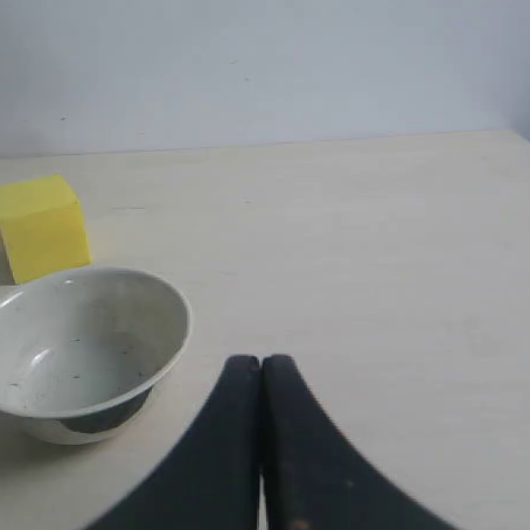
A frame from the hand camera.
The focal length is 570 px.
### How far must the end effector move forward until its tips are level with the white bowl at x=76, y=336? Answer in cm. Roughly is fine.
22

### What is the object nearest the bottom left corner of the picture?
It is a white bowl.

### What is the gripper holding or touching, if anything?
Nothing.

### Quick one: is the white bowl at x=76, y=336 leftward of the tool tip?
Yes

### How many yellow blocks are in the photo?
One yellow block.

